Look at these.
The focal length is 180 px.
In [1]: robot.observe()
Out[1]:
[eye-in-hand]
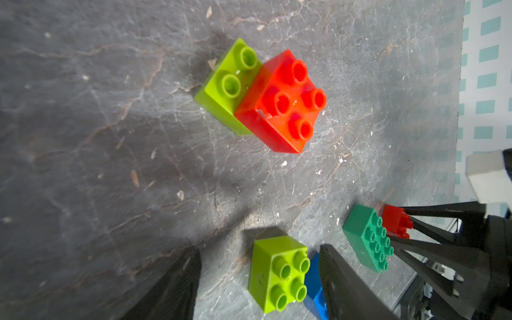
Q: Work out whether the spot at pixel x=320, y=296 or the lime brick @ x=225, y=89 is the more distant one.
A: the spot at pixel x=320, y=296
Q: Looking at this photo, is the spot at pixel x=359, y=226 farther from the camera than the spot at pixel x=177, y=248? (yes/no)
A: yes
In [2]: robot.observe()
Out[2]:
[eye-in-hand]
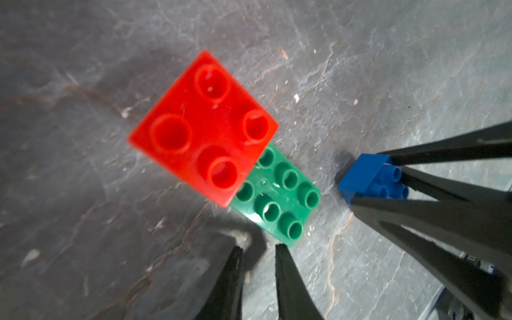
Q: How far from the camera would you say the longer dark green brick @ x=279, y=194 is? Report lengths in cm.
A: 8.2 centimetres
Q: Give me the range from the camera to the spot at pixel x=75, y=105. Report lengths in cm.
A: 6.8 centimetres
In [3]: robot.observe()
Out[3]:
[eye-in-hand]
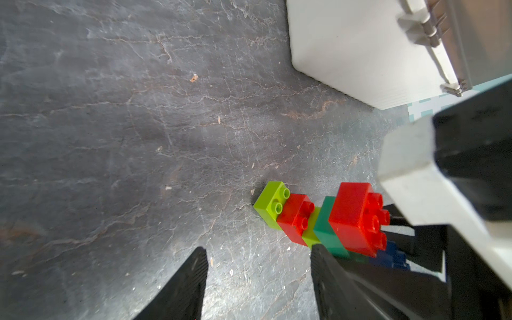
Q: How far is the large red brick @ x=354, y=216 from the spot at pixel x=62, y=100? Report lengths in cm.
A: 18.6 centimetres
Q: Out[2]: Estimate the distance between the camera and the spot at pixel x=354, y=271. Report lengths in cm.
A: 13.7 centimetres
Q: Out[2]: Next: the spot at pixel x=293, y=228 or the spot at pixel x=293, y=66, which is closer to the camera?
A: the spot at pixel x=293, y=228
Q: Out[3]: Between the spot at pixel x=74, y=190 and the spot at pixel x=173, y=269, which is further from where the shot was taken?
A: the spot at pixel x=173, y=269
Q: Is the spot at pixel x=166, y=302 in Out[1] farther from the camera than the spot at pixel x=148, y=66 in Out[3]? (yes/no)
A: no
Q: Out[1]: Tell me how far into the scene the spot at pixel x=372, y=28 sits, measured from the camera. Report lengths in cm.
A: 19.1 centimetres
